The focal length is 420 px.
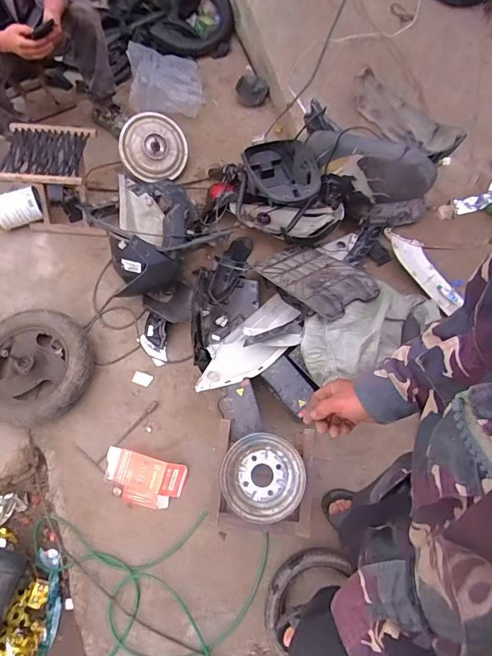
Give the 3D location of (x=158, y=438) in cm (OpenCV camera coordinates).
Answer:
(-29.0, 36.8, 138.8)

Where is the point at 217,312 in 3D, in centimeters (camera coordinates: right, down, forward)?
(-9.8, -5.6, 145.4)

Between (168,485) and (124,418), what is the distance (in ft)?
0.882

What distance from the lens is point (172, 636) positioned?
1.232m

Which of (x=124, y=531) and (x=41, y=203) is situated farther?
(x=41, y=203)

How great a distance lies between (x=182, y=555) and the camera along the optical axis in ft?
4.185

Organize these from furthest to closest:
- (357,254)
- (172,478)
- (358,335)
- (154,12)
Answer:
(154,12), (357,254), (172,478), (358,335)

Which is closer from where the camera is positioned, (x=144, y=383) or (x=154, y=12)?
(x=144, y=383)

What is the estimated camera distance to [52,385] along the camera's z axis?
135.8 centimetres

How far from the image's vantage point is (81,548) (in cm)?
129.6

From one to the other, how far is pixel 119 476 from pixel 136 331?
1.587 ft

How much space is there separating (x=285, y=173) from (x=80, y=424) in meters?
1.241

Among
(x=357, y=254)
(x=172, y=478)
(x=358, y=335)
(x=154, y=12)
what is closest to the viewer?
(x=358, y=335)

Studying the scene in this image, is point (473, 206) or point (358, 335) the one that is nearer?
point (358, 335)

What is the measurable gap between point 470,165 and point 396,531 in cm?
164.8

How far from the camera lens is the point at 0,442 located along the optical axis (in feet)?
4.608

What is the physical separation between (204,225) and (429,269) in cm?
84.5

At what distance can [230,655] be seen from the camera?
48.46 inches

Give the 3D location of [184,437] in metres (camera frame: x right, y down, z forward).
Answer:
(-0.204, 0.364, 1.390)

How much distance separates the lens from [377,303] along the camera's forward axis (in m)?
1.297

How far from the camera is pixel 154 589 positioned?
1257mm

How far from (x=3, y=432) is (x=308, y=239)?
1241mm

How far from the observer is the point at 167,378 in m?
1.438
